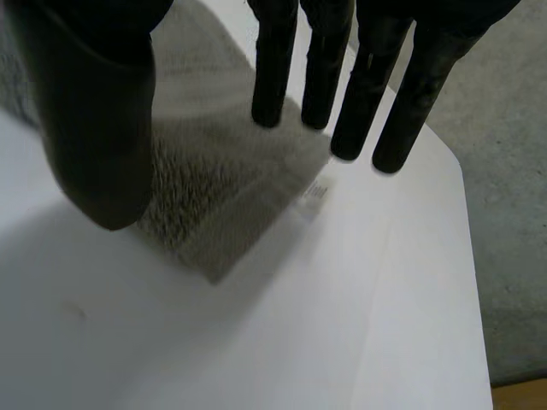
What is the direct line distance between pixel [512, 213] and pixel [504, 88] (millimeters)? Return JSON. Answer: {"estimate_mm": 248}
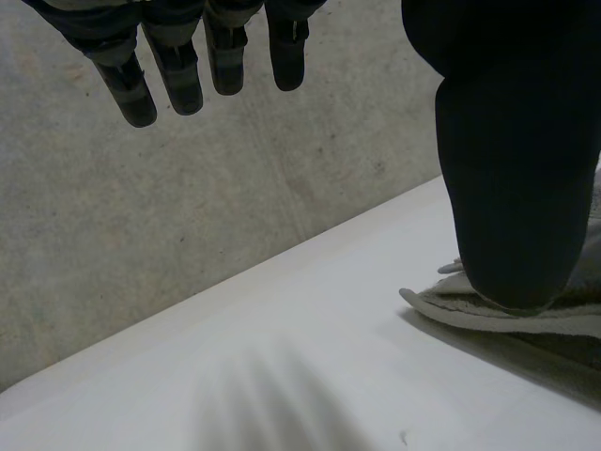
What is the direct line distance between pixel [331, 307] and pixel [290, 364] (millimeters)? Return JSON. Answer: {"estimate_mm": 95}
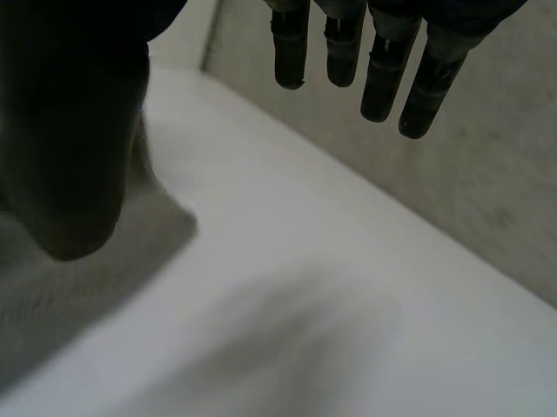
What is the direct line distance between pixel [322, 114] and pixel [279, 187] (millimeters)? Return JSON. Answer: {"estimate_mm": 281}
